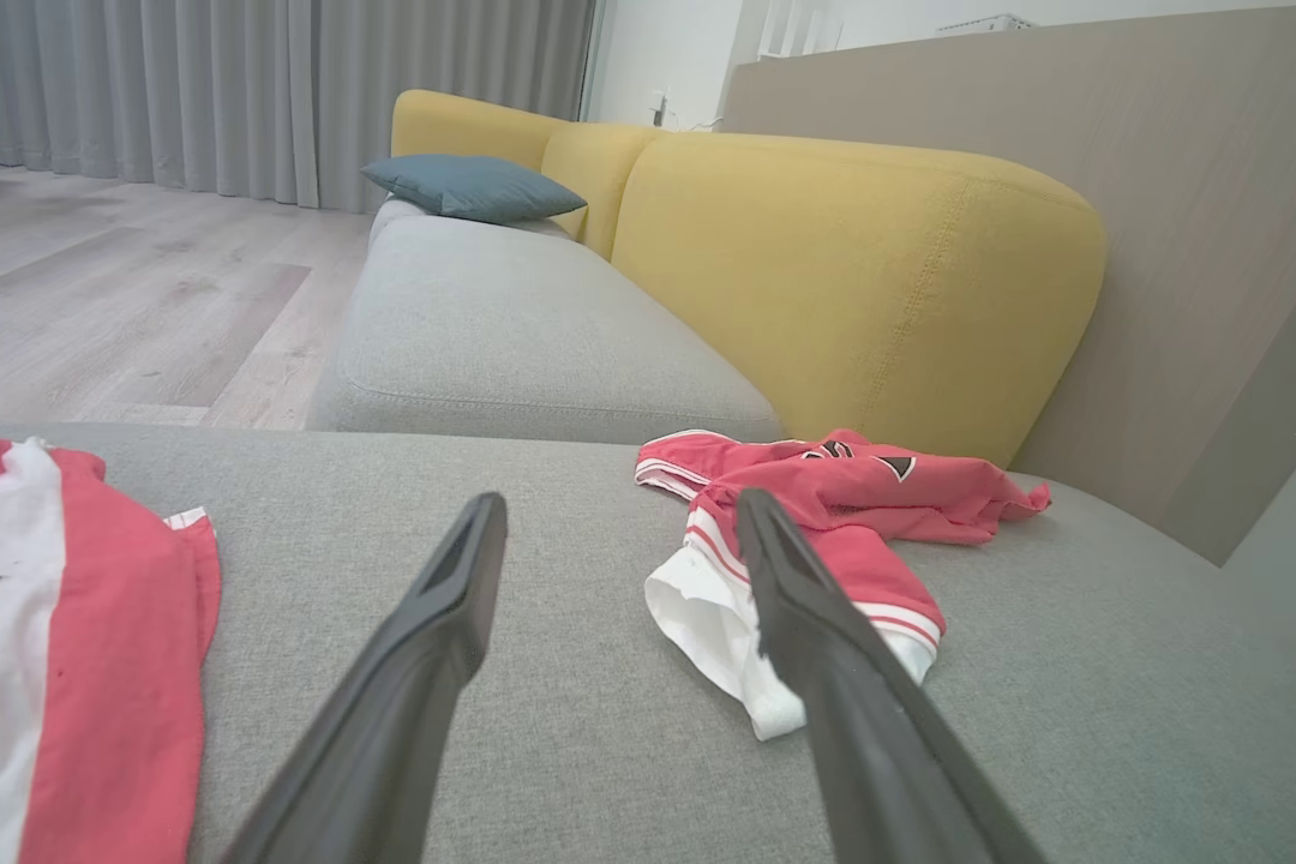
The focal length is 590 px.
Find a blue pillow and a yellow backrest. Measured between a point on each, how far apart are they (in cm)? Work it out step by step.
Blue pillow: pixel (466, 187), depth: about 153.2 cm
Yellow backrest: pixel (882, 271), depth: about 66.7 cm
Difference in the image plane: about 86.2 cm
Depth difference = 153.2 - 66.7 = 86.5 cm
Straight-line distance = sqrt(difference in the image plane^2 + depth difference^2) = sqrt(86.2^2 + 86.5^2) = 122.1 cm
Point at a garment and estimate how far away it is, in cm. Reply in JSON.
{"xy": [865, 493], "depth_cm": 36.5}
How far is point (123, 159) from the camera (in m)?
2.843
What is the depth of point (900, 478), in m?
0.379
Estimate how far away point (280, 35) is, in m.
2.791
